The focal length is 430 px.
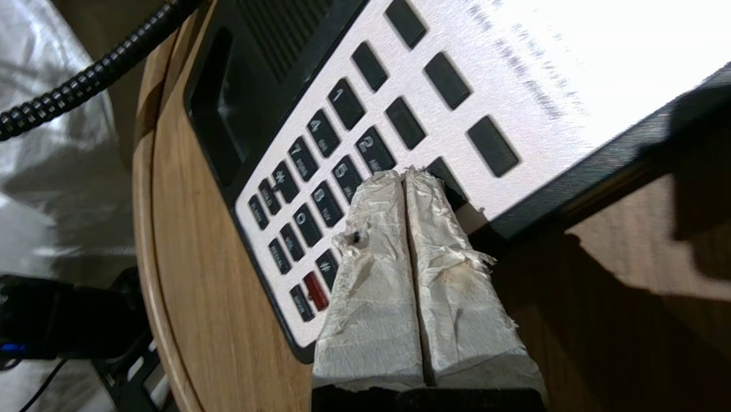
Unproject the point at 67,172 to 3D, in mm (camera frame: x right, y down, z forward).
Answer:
(-331, -37, 465)

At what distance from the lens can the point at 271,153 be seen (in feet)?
0.58

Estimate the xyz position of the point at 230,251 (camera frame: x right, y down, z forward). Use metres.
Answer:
(-0.085, 0.029, 0.266)

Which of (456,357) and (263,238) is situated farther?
(263,238)

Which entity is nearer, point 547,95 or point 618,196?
point 547,95

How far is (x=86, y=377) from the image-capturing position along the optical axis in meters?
0.68

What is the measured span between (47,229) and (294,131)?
51.3cm

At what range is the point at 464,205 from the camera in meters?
0.12

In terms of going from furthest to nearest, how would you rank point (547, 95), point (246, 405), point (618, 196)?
point (246, 405), point (618, 196), point (547, 95)

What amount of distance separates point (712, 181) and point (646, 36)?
0.05 metres

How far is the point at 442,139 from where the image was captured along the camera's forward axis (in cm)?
12.0

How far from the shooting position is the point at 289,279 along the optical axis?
182 millimetres

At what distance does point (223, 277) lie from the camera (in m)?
0.27

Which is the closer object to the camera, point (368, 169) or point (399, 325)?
point (399, 325)

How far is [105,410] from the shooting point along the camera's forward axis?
0.72 metres

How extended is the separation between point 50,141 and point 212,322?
0.982ft

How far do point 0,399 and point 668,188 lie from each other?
869mm

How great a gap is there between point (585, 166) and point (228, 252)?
22.2 cm

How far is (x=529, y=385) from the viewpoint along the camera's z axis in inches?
2.61

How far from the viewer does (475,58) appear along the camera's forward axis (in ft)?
0.36

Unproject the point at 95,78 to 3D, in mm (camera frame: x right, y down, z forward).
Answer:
(-171, -81, 267)

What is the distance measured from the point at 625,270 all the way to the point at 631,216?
1.7cm

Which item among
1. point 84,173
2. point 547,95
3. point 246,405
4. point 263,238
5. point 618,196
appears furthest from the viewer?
point 84,173
